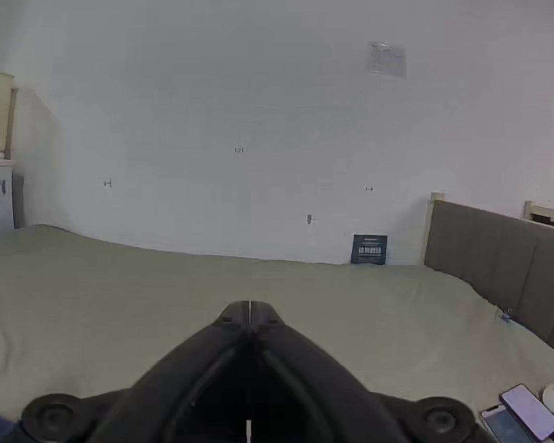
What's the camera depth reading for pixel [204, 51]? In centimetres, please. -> 109.0 cm
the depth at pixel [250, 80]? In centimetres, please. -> 113.1 cm
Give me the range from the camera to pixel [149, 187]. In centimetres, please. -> 119.9 cm
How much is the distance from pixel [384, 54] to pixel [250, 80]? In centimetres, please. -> 66.6 cm
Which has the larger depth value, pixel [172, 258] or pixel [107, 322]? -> Pixel [172, 258]
